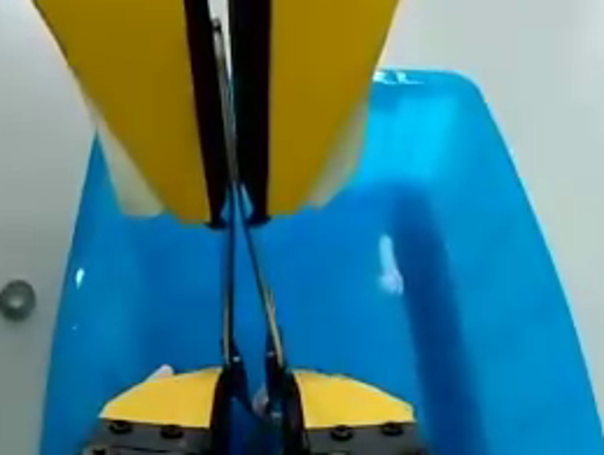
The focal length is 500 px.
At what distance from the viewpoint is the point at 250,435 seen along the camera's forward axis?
13.9 centimetres

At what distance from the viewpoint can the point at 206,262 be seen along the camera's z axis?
16.9 cm

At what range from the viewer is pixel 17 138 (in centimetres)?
19.8

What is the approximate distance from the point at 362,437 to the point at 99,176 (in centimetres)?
9.7

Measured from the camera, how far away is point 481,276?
14.5cm

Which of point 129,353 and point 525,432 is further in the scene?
point 129,353

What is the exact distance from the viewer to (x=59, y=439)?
0.09 metres

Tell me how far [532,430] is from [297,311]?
83mm

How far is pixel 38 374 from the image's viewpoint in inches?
5.60

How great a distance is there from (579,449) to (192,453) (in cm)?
8.5

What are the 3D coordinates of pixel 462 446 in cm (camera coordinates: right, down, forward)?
(4.9, 6.8, 13.5)

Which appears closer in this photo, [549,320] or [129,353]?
[549,320]

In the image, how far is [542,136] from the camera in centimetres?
21.5

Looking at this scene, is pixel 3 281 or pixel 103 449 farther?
pixel 3 281

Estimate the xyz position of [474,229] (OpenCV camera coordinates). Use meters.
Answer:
(0.055, 0.002, 0.150)

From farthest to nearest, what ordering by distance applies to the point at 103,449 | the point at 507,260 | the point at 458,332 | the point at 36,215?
the point at 36,215 > the point at 458,332 > the point at 507,260 > the point at 103,449

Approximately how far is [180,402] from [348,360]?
72mm

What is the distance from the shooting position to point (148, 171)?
0.166 ft

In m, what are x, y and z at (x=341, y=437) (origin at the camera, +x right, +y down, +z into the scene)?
(0.007, 0.037, 0.082)

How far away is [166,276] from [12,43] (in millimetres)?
189

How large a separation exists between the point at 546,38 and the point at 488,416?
234 millimetres

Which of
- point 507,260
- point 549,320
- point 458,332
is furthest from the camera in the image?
point 458,332

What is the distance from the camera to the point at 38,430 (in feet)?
0.43
